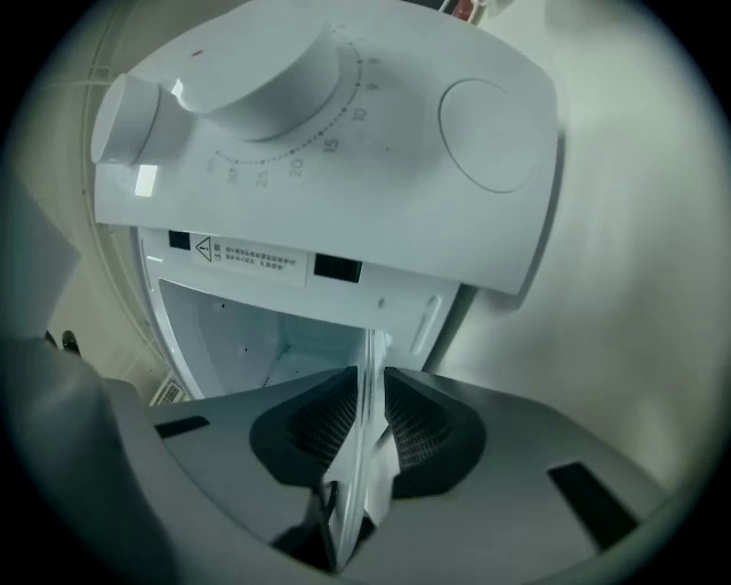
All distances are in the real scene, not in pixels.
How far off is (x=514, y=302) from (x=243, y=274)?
0.14 metres

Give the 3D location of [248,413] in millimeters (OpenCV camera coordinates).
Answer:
(-45, 48, 48)

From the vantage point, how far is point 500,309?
78 mm

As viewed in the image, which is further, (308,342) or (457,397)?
(308,342)

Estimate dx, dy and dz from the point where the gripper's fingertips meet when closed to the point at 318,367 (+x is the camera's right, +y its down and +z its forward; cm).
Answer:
(-11.7, 14.3, 27.9)

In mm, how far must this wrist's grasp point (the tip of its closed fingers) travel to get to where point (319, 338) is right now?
326

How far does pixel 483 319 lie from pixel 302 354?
418 mm

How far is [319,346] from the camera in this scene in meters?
0.41

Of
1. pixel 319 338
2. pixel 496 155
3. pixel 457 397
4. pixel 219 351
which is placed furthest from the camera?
pixel 319 338

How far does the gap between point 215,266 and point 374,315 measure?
9.4cm

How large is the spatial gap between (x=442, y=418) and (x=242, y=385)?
310 mm

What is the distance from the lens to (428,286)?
0.281 ft

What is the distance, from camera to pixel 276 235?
4.6 cm

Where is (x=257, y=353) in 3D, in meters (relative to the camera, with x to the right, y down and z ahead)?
(-0.219, 0.132, 0.291)

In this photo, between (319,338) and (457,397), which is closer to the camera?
(457,397)

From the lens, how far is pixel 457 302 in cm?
11.5

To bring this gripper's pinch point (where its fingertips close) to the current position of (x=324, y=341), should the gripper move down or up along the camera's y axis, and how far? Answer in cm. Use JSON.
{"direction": "down", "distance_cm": 8.1}

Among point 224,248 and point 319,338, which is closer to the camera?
point 224,248

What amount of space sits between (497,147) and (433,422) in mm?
101

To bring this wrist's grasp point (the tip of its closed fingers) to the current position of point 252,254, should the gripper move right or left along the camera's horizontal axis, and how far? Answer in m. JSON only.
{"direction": "left", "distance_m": 0.051}

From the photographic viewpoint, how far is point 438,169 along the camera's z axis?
38 millimetres

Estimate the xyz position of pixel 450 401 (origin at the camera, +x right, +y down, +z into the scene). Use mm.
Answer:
(34, 48, 60)

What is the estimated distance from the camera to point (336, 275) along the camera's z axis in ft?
0.27

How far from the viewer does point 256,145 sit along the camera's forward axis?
0.108 feet

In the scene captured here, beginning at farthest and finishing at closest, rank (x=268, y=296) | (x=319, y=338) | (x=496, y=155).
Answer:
(x=319, y=338)
(x=268, y=296)
(x=496, y=155)

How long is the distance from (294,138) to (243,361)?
33.2cm

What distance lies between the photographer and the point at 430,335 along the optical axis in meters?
0.10
